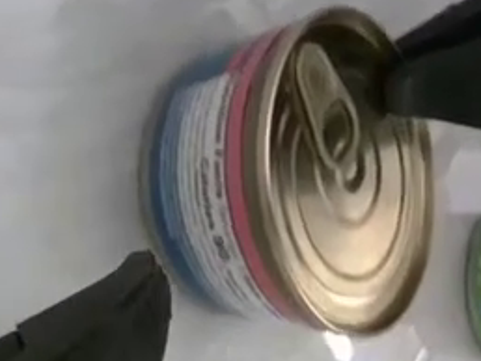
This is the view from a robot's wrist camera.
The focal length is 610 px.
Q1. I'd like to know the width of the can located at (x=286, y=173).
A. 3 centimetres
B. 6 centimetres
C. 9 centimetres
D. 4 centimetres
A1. C

